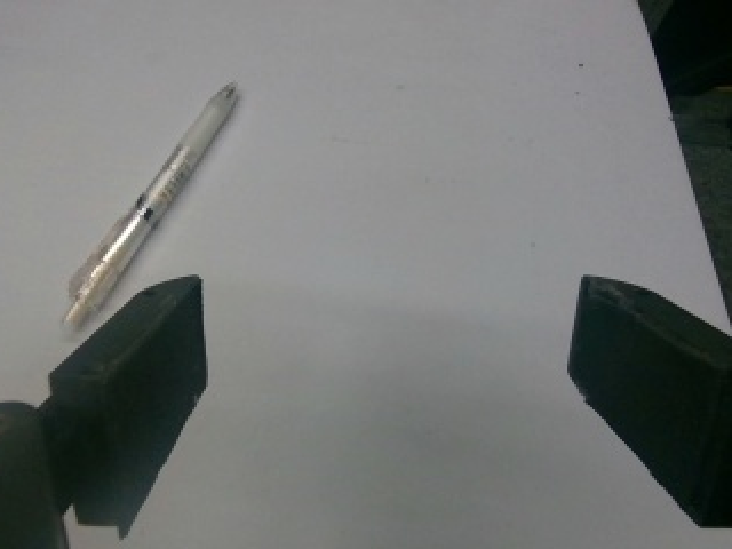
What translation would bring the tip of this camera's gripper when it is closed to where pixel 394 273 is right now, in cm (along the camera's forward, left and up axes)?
(9.1, -0.8, 0.7)

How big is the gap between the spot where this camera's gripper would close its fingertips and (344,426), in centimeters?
7.5

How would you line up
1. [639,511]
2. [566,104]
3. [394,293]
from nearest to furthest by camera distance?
[639,511] < [394,293] < [566,104]

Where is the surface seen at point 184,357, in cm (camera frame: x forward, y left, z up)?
(8.5, 3.2, -1.4)

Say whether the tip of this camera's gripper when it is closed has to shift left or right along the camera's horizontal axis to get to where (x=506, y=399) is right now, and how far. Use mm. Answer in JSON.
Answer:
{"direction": "right", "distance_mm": 46}

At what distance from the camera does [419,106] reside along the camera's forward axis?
10.14 inches

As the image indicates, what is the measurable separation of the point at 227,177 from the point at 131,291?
6.9 centimetres

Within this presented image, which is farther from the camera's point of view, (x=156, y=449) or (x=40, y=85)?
(x=40, y=85)

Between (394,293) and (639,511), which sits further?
(394,293)

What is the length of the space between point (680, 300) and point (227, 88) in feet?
0.742

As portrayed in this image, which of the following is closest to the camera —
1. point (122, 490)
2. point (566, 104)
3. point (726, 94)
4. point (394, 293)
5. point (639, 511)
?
point (122, 490)

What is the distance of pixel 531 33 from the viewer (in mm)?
292

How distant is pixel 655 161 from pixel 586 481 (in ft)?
0.518

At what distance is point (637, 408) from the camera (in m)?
0.083

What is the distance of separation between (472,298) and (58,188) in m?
0.195

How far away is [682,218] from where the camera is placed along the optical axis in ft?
0.729

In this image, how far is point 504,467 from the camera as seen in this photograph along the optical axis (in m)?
0.165

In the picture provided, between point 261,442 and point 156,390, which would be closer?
point 156,390

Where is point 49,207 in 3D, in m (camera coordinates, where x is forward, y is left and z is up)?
(0.220, 0.146, 0.031)

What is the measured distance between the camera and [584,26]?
11.68 inches

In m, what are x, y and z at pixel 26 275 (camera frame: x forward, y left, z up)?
(0.200, 0.142, 0.000)

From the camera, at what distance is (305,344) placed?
18.6 cm

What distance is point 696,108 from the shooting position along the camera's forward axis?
1.311 metres

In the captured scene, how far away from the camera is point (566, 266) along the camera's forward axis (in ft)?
0.681

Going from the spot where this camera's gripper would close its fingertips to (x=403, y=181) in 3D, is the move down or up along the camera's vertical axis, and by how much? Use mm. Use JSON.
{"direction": "up", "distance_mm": 49}

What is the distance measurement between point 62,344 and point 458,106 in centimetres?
21.2
